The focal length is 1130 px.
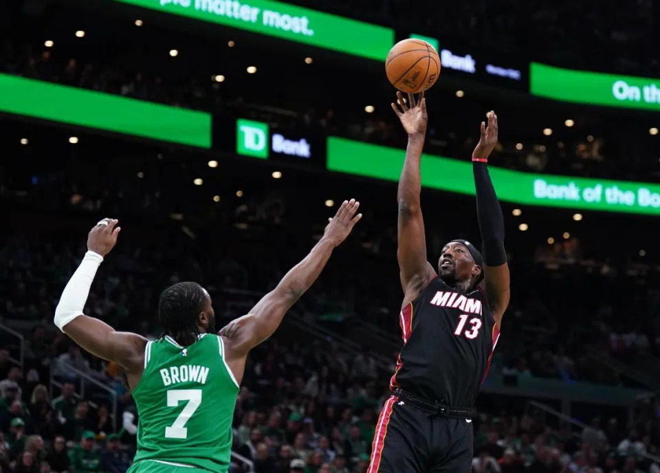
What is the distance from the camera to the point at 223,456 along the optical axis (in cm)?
542

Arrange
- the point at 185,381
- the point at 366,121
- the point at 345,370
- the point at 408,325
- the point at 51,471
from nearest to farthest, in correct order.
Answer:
the point at 185,381 < the point at 408,325 < the point at 51,471 < the point at 345,370 < the point at 366,121

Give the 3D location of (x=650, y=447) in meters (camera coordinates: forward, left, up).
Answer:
(24.25, -6.91, -4.55)

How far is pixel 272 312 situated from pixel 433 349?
1.47m

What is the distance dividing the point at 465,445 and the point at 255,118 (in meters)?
20.6

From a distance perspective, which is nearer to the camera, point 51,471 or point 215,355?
point 215,355

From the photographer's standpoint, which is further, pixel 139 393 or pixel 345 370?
pixel 345 370

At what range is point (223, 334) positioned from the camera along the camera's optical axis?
5.64 meters

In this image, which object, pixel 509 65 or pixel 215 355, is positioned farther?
pixel 509 65

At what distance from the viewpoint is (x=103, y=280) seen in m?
23.2

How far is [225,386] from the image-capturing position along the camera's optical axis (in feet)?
17.9

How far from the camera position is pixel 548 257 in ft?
115

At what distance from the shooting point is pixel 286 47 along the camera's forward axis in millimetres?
26453

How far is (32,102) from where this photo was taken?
72.1 feet

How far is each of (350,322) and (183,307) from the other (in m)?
22.4

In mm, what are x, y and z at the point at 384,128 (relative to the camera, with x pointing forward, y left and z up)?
(29281, -1421, 2798)

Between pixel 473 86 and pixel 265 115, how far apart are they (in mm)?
5805

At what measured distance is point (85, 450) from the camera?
14922mm

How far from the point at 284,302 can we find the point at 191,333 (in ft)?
1.71

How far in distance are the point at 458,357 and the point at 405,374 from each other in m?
0.34

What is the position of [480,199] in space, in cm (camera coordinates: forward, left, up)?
(704, -94, 23)

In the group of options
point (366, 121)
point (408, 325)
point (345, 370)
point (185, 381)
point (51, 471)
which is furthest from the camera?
point (366, 121)

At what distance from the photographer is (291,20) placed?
25938mm
